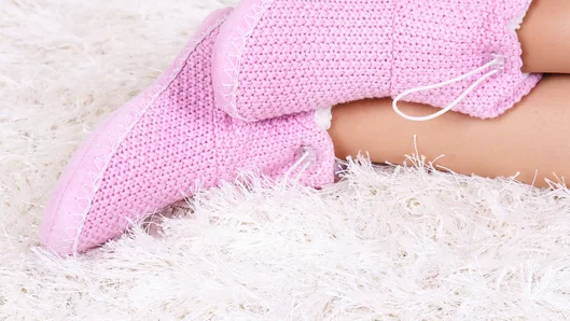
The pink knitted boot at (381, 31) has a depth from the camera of 33.2 in.
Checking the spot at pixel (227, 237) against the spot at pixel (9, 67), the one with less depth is the spot at pixel (227, 237).
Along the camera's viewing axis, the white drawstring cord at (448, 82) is 32.8 in out.
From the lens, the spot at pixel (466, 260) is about 29.8 in away.
